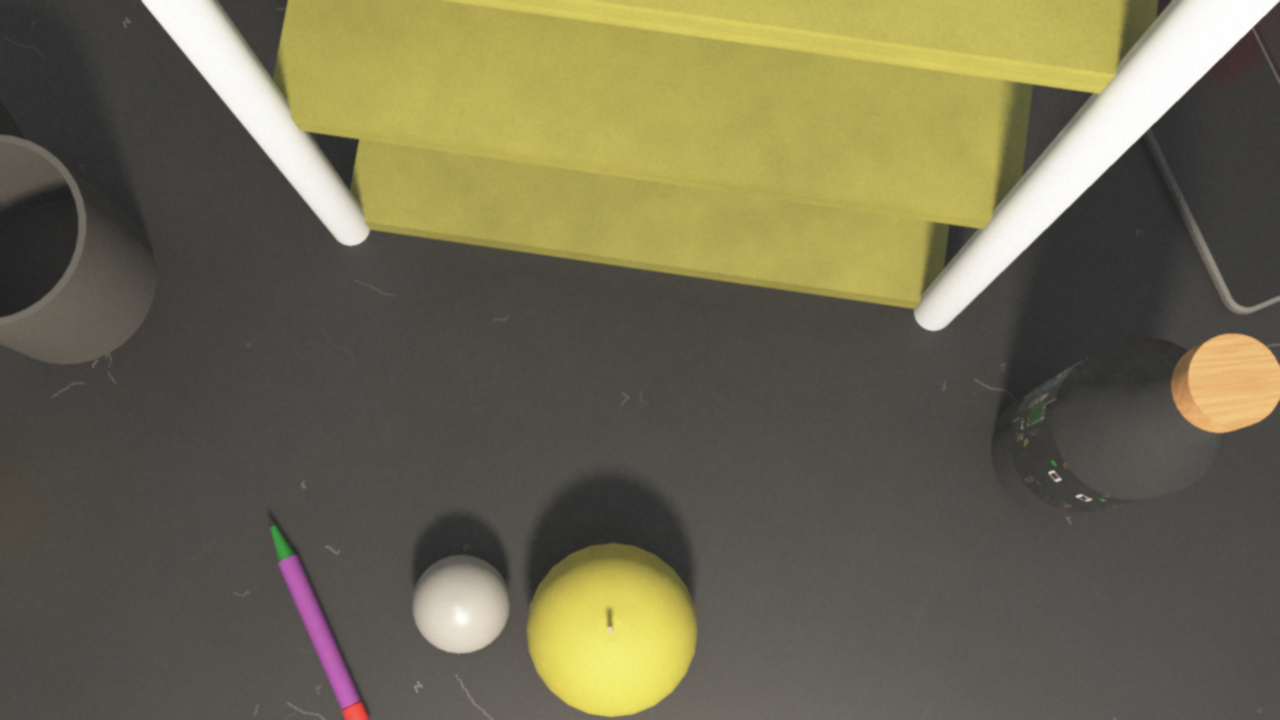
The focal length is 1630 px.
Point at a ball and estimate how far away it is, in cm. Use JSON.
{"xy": [461, 604], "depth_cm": 69.9}
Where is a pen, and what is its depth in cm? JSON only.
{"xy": [318, 628], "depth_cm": 73.0}
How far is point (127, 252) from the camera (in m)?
0.723
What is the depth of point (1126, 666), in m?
0.735
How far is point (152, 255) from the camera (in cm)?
76.4
